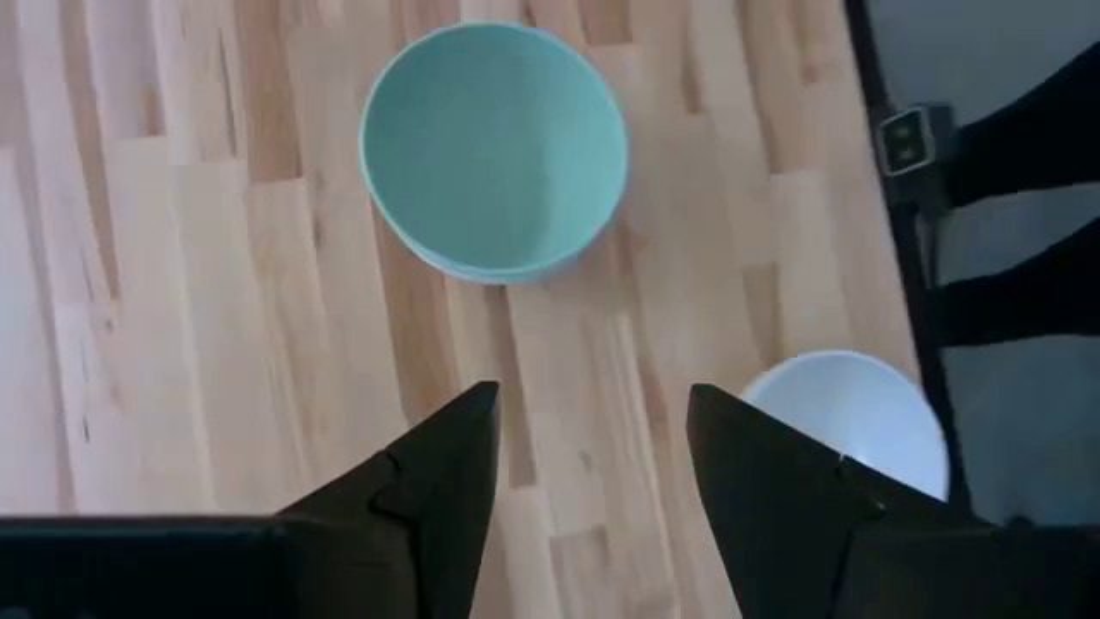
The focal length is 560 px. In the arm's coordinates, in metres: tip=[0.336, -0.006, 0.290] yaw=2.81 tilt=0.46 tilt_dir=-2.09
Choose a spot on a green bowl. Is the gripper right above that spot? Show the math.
Green bowl: at (494, 148)
Spot straight below the gripper: (532, 382)
Offset right in the picture ≈ -0.028 m
Offset up in the picture ≈ 0.145 m
Picture right, in the arm's axes = (cos(yaw), sin(yaw)) = (cos(2.81), sin(2.81)) = (-0.946, 0.326)
Picture up, in the arm's axes = (-sin(yaw), cos(yaw)) = (-0.326, -0.946)
Move = offset right * picture right + offset up * picture up = -0.028 * (-0.946, 0.326) + 0.145 * (-0.326, -0.946) = (-0.021, -0.146) m
Goal = tip + move = (0.336, -0.006) + (-0.021, -0.146) = (0.315, -0.152) m
Length of the move = sqrt((-0.021)^2 + (-0.146)^2) = 0.148 m
Lined up (within 0.02 m)? 0.148 >= 0.02, so no
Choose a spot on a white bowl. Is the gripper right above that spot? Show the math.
White bowl: at (831, 392)
Spot straight below the gripper: (532, 382)
Offset right in the picture ≈ 0.205 m
Offset up in the picture ≈ -0.008 m
Picture right, in the arm's axes = (cos(yaw), sin(yaw)) = (cos(2.81), sin(2.81)) = (-0.946, 0.326)
Picture up, in the arm's axes = (-sin(yaw), cos(yaw)) = (-0.326, -0.946)
Move = offset right * picture right + offset up * picture up = 0.205 * (-0.946, 0.326) + (-0.008) * (-0.326, -0.946) = (-0.191, 0.074) m
Goal = tip + move = (0.336, -0.006) + (-0.191, 0.074) = (0.145, 0.068) m
Length of the move = sqrt((-0.191)^2 + 0.074^2) = 0.205 m
Lined up (within 0.02 m)? 0.205 >= 0.02, so no
